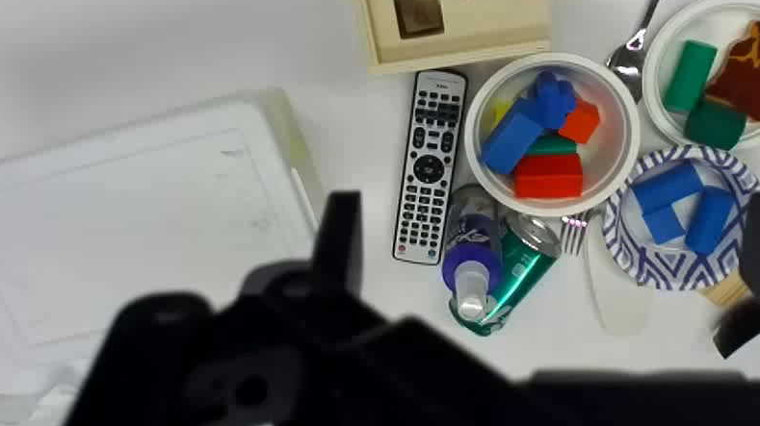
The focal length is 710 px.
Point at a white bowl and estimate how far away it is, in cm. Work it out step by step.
Location: (608, 153)
Edge pixels: (464, 134), (639, 134)
Apparent span = 639 - 464 = 175 px
True span: about 15.6 cm
Distance = focal length * true span / apparent span = 710 * 15.6 / 175 = 63.3 cm
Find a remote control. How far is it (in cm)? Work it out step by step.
Location: (440, 86)
Edge pixels: (405, 163), (453, 170)
Apparent span = sqrt((453 - 405)^2 + (170 - 163)^2) = 49 px
True span: about 4.7 cm
Distance = focal length * true span / apparent span = 710 * 4.7 / 49 = 68.1 cm
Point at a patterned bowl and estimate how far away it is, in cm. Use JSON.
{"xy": [664, 266], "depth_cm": 71.0}
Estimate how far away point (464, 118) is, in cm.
68.8
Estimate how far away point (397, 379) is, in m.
0.09
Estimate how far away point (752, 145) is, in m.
0.67
